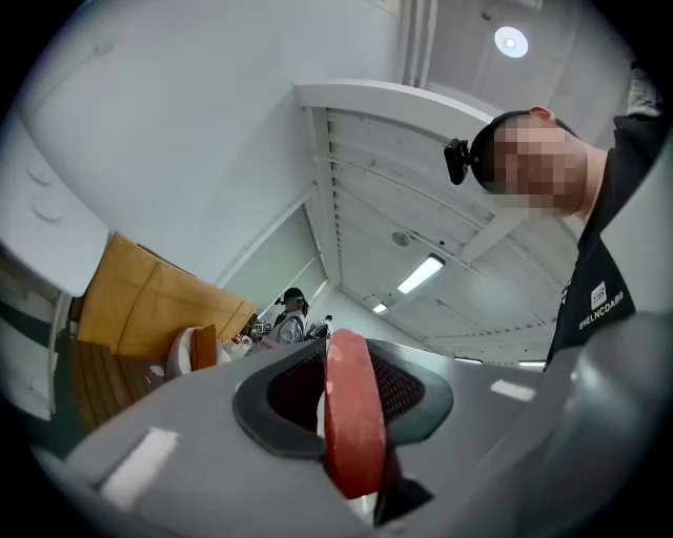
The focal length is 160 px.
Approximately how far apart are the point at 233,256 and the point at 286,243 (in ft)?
3.40

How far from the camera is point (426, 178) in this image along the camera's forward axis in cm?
119.5

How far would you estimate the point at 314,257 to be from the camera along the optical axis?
355.5 centimetres

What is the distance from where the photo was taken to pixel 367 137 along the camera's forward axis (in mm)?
1187

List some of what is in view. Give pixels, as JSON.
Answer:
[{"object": "meat", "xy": [352, 415]}]

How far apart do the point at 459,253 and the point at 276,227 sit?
209.4 cm

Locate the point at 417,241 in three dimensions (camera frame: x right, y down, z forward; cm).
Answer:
(99.2, -34.3, 185.8)

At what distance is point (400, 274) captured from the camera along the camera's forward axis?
2698mm

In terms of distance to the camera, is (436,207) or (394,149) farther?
(436,207)

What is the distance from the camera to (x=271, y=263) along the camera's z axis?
2.38 m

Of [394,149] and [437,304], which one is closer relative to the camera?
[394,149]

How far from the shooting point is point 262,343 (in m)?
1.14

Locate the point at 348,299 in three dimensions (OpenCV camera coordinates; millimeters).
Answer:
(308, 1006, 4965)

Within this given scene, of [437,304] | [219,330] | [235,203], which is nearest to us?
[235,203]

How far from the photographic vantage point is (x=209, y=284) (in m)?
1.32

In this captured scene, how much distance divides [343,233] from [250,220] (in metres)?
1.69

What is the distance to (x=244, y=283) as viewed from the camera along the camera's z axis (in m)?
2.09

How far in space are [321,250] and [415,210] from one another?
218.4 cm
